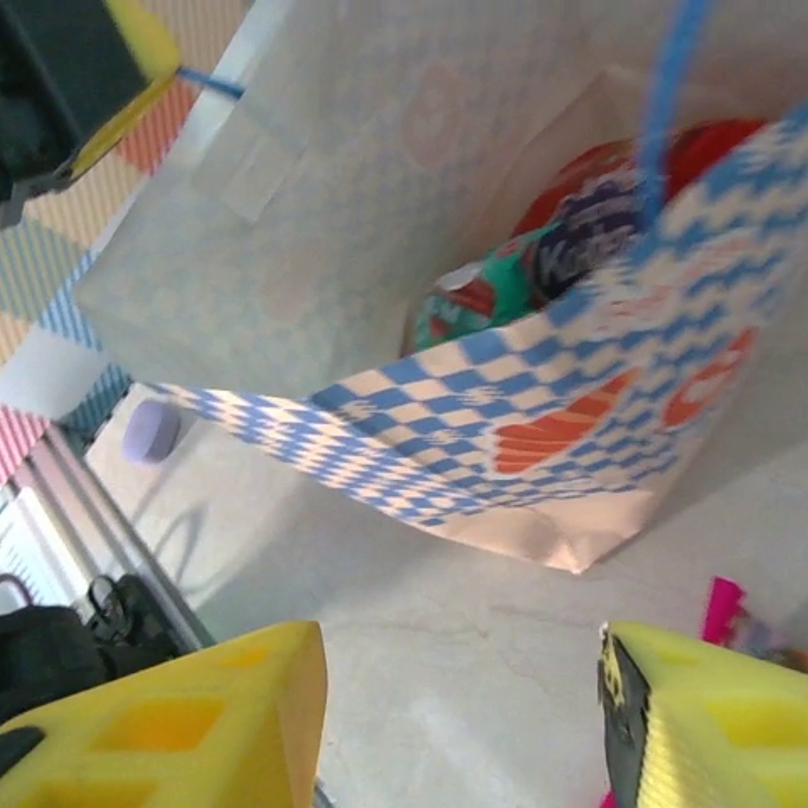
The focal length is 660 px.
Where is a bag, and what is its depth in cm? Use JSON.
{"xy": [531, 438], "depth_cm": 22.9}
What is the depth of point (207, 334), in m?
0.313
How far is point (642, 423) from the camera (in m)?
0.246
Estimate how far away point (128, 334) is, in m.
0.268
